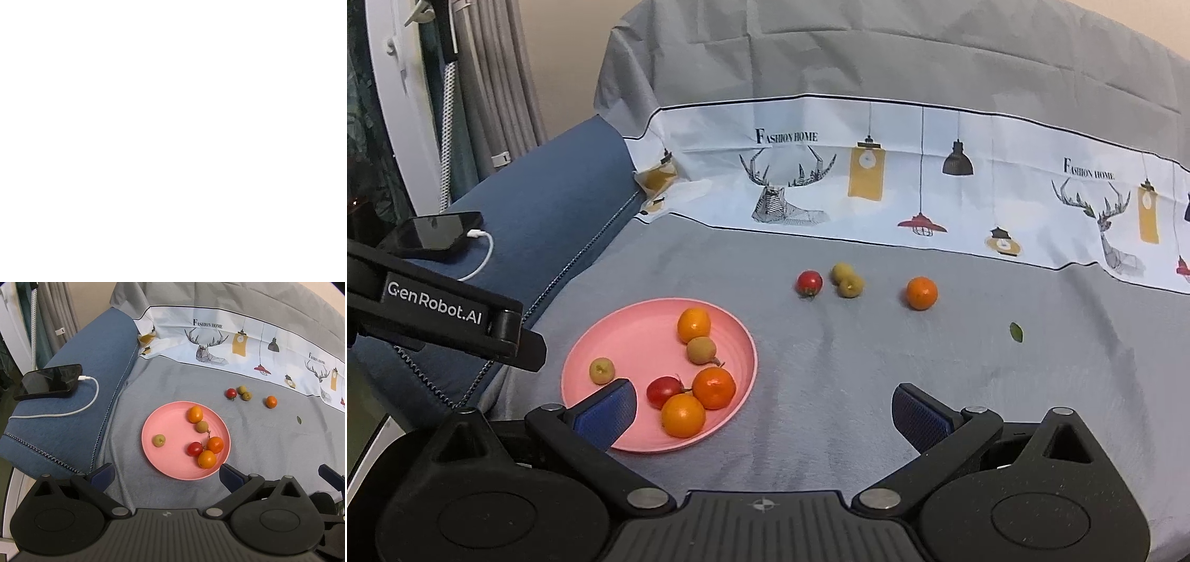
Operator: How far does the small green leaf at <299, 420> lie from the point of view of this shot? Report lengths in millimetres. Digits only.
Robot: 403
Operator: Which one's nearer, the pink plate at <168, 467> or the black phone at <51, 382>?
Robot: black phone
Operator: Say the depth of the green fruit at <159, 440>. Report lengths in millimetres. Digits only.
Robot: 339
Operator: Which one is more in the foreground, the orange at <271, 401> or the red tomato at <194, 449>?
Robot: red tomato
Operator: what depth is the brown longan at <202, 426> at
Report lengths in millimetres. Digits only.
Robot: 362
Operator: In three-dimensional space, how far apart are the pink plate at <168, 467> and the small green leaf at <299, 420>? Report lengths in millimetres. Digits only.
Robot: 454
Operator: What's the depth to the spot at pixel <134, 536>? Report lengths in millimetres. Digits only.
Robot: 45
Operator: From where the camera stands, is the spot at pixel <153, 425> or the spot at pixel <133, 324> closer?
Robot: spot at pixel <153, 425>
